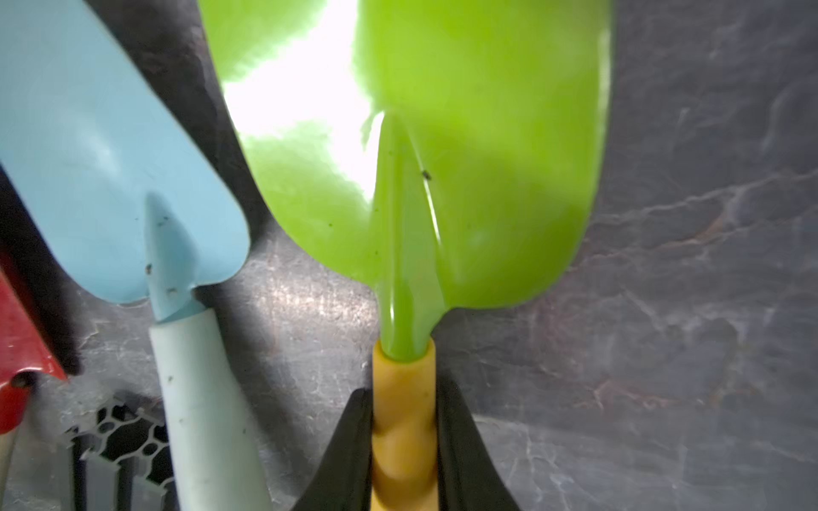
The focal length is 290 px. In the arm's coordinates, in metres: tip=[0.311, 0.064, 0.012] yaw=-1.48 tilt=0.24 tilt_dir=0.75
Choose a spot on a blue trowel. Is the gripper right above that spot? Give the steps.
Blue trowel: at (110, 177)
Going straight down, the gripper lands at: (404, 410)
Error right in the picture ≈ -0.095 m
Error up in the picture ≈ 0.070 m
Picture right, in the arm's axes = (cos(yaw), sin(yaw)) = (cos(-1.48), sin(-1.48)) = (0.091, -0.996)
Picture up, in the arm's axes = (-sin(yaw), cos(yaw)) = (0.996, 0.091)
Move = error right · picture right + error up · picture up = -0.095 · (0.091, -0.996) + 0.070 · (0.996, 0.091) = (0.061, 0.101) m
Target = tip + move = (0.311, 0.064) + (0.061, 0.101) = (0.372, 0.165) m
Length of the move = √(0.061² + 0.101²) = 0.118 m
Lined up (within 0.02 m)? 0.118 ≥ 0.02, so no
